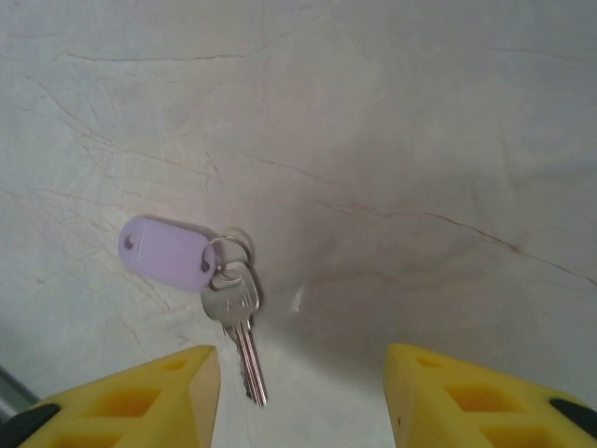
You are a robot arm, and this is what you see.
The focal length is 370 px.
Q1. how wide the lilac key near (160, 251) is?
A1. 0.023 meters

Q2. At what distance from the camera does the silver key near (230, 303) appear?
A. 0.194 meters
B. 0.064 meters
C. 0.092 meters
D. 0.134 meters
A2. D

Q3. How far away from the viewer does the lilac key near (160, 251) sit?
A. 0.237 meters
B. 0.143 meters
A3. B

